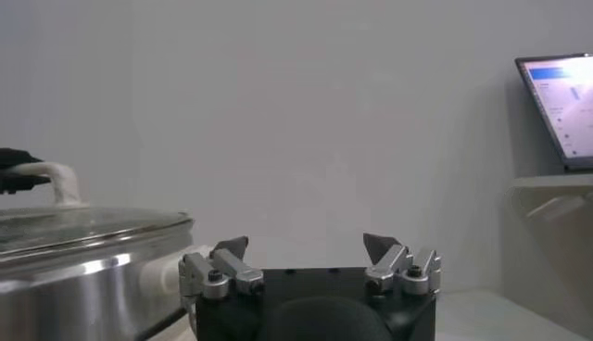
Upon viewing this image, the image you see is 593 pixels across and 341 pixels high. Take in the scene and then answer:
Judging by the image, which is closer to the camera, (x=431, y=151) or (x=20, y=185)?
(x=20, y=185)

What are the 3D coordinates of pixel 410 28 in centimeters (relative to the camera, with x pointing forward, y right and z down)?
(62.0, 23.0, -30.2)

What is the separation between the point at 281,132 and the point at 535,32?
57.6 cm

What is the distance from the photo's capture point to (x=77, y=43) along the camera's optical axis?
59.9 cm

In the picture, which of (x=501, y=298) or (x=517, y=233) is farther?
(x=517, y=233)

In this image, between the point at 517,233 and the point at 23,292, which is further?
the point at 517,233

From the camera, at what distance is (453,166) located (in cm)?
61.0

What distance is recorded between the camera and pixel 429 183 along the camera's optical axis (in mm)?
607

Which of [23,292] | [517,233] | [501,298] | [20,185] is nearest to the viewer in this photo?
[23,292]

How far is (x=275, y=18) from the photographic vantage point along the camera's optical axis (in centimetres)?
60.8

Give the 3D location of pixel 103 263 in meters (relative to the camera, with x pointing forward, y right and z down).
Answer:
(0.195, -0.126, 0.056)

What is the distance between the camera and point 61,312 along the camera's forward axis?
178 millimetres

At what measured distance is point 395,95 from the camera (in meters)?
0.612

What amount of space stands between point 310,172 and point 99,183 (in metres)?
0.416

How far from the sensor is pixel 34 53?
23.53 inches

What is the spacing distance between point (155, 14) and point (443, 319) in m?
0.770

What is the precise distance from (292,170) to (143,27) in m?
0.411

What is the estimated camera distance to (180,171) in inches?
23.68

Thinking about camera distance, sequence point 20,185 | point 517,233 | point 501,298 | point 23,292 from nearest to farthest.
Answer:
point 23,292
point 20,185
point 501,298
point 517,233

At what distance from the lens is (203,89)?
604mm

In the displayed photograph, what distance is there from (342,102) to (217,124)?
252 mm

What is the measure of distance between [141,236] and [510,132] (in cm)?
69.1

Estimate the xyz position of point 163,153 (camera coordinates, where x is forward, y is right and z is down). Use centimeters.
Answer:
(60.2, -26.7, -4.5)
